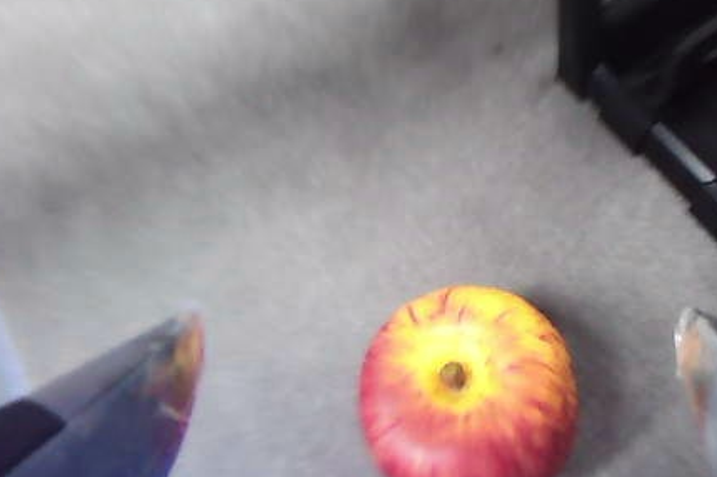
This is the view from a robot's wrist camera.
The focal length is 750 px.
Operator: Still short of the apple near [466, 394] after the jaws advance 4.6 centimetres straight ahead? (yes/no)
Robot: Yes
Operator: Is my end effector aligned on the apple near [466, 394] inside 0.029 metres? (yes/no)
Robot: No
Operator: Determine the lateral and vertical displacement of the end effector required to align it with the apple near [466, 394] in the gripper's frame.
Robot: Right: 0.6 centimetres and down: 6.4 centimetres
